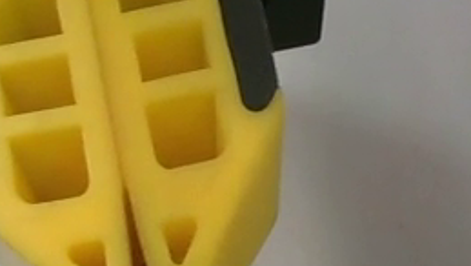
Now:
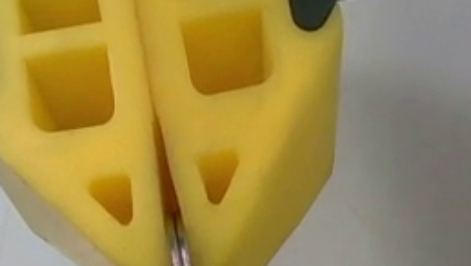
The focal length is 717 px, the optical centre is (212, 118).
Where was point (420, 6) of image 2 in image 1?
[355, 33]
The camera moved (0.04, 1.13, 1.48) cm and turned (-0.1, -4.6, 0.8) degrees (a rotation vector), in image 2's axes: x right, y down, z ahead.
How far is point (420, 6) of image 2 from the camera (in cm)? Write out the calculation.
Same point in image 1: (355, 33)
Lens distortion: small
With the camera's turn undone = (355, 33) rotated by (0.1, 4.6, -0.8) degrees = (415, 28)
Disparity in y = 28 − 6 = 22 px
Pixels from centre = 28 − 118 = -90 px
Depth = (focal length × move down − pixels from centre × move ahead) ÷ disparity = (717 × 1.13 − (-90) × 1.48) ÷ 22 = (810.21 − (-133.2)) ÷ 22 = 943.41 ÷ 22 = 42.9 cm
